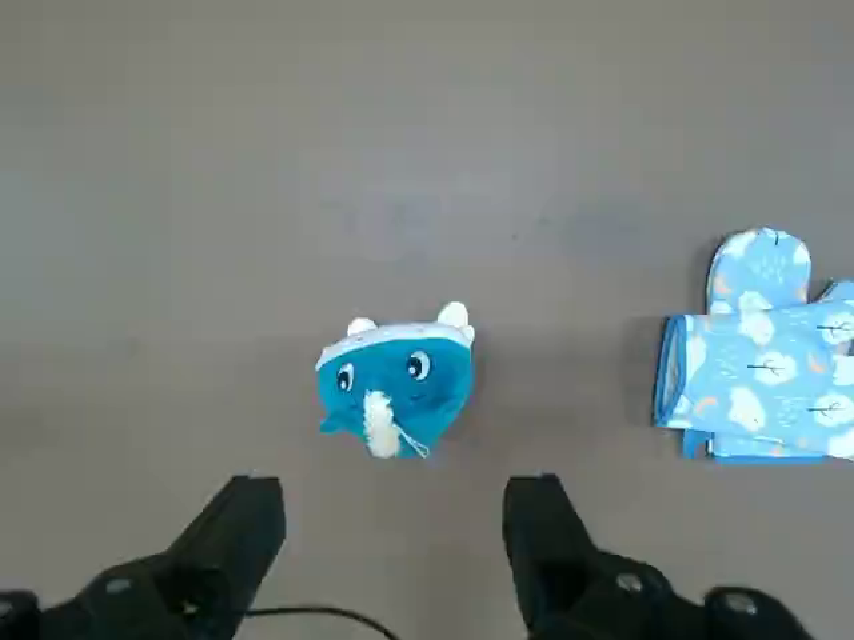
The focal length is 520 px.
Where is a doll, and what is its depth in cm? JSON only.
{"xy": [395, 379], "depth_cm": 40.8}
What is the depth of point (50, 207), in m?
0.579
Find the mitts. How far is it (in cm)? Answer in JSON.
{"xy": [761, 354], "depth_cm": 55.3}
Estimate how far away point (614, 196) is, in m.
0.564
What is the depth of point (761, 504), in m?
0.601
